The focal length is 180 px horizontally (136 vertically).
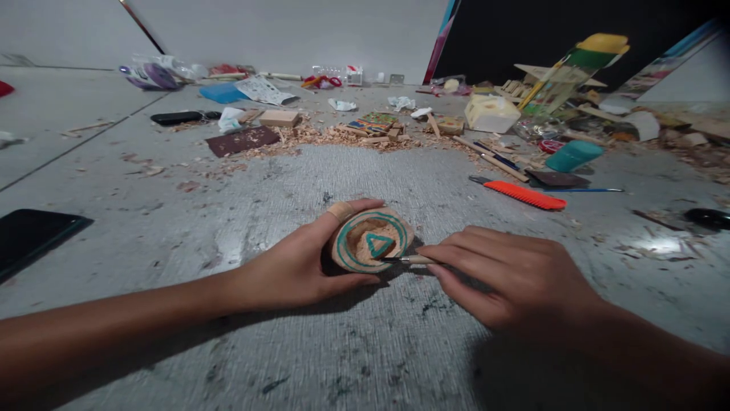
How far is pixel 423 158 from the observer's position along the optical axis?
14.50 inches

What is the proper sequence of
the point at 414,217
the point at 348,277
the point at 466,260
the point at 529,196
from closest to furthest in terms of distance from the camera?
the point at 466,260 < the point at 348,277 < the point at 414,217 < the point at 529,196

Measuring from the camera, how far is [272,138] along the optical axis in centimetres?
37.0

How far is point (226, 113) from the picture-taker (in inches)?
14.59

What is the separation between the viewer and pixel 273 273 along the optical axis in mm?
139

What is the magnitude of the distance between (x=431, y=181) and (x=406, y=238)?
0.174 m

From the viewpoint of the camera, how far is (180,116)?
0.400m

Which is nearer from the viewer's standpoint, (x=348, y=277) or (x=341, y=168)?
(x=348, y=277)

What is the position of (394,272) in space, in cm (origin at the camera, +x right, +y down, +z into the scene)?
(2.4, 10.5, 21.0)

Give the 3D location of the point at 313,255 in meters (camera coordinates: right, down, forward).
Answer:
(-0.049, 0.057, 0.149)

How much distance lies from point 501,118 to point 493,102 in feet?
0.172

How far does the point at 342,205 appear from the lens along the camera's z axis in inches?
6.61

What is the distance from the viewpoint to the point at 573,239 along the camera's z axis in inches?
10.40

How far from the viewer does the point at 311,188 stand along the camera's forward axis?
289 mm

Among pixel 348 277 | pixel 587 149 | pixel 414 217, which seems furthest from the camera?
pixel 587 149

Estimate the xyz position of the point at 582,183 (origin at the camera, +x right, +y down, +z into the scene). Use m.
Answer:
(0.393, -0.050, 0.348)

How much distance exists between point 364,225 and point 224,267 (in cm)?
16.6

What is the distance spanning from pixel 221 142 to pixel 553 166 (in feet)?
2.160

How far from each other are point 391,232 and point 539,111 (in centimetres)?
71.2

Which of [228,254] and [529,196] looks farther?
[529,196]

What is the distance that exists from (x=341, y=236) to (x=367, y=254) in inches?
1.59

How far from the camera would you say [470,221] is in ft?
0.883

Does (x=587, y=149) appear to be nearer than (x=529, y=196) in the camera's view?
No
